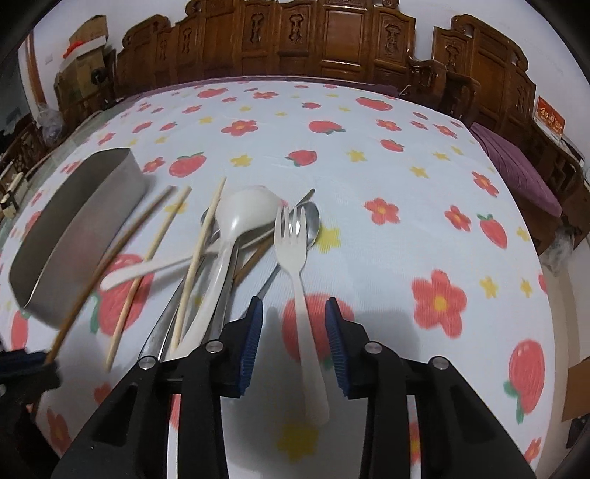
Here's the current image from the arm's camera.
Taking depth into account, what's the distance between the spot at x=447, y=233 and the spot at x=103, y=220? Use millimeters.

They're about 338 millimeters apart.

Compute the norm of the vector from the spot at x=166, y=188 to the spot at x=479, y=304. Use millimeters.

They're about 334 millimeters apart.

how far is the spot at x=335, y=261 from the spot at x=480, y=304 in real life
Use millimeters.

About 138 millimeters.

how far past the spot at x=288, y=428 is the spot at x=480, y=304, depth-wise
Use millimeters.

By about 39 millimeters.

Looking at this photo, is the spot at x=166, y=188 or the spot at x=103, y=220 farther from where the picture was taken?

The more distant is the spot at x=166, y=188.

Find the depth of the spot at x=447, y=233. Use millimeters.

The camera is 185 millimeters from the spot at x=447, y=233.

